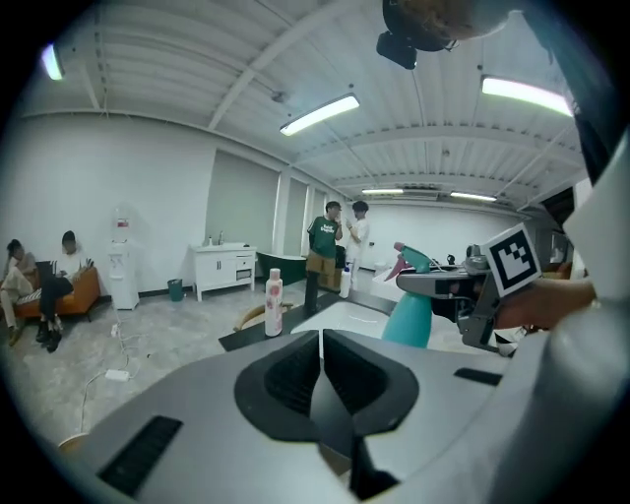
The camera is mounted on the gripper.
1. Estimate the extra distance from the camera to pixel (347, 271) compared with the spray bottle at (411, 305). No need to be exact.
0.7 m.
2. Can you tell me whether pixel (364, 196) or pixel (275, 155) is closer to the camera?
Pixel (275, 155).
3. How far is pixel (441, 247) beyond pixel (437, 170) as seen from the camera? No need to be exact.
1.2 m.
